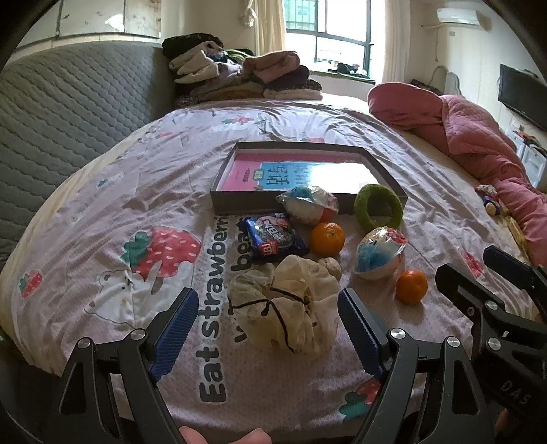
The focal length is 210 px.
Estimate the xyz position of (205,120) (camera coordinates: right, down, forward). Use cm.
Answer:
(-24.0, -42.6, 68.2)

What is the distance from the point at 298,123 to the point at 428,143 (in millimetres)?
586

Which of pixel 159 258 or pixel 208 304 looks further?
pixel 159 258

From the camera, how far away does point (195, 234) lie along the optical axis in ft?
0.854

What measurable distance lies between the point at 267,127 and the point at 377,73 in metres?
2.968

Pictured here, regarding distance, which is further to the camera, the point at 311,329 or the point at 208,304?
the point at 208,304

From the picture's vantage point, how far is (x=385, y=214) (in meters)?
0.291

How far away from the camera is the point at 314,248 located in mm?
230

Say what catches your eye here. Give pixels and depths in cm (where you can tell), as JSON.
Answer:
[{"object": "grey quilted headboard", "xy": [68, 102]}, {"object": "cream mesh pouch", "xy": [294, 307]}, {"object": "dark snack packet", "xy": [274, 239], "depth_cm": 22.3}, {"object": "grey box", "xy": [219, 202], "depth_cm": 29.0}, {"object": "green ring", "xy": [378, 205]}]

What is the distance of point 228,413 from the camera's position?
124 millimetres

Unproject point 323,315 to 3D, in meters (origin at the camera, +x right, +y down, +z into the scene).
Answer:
(0.042, 0.064, 0.154)

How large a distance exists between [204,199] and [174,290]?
171 mm

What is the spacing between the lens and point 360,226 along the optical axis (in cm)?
26.9

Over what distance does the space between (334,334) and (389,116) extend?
987 mm

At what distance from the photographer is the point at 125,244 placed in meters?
0.237

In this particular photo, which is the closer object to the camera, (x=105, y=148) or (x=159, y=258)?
(x=159, y=258)

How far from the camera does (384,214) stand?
0.291 metres

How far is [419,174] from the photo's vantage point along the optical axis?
1.357 ft
